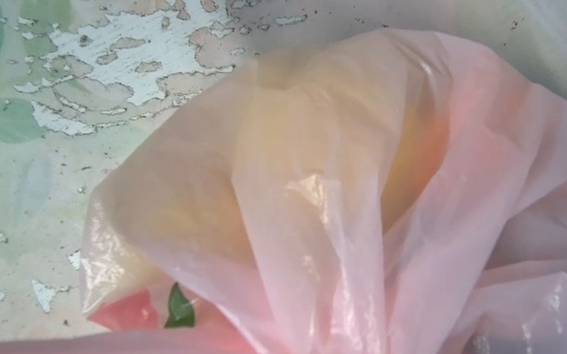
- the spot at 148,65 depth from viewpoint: 23.2 centimetres
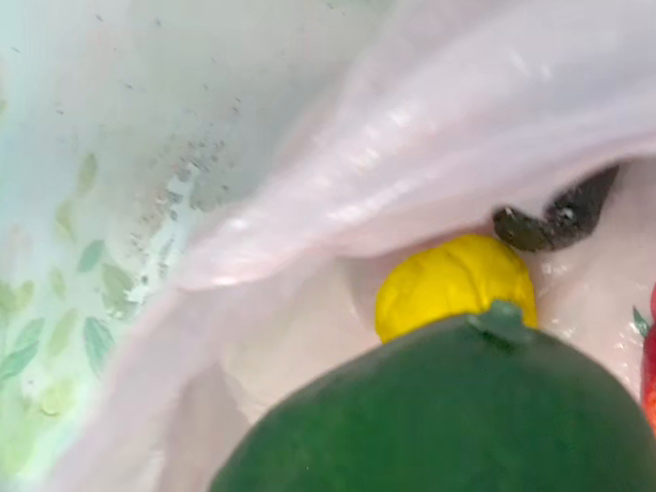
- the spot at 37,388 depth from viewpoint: 46.5 centimetres
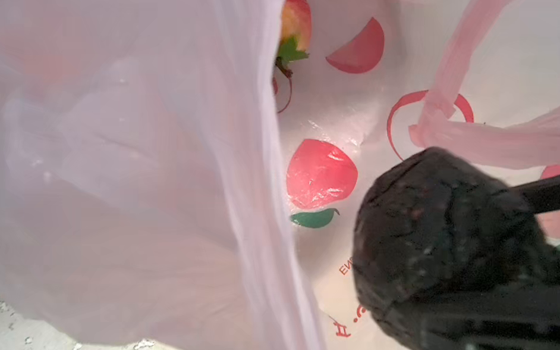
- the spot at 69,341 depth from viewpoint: 26.0 centimetres
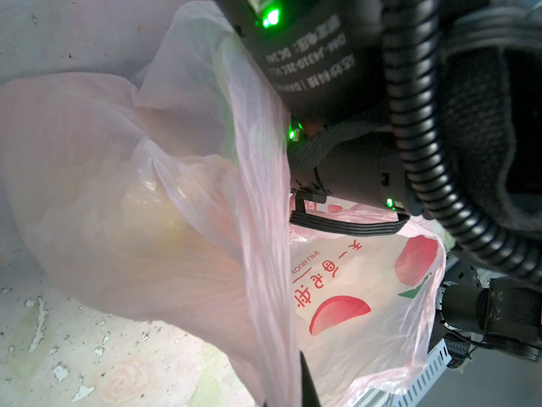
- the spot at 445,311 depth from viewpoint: 33.8 centimetres
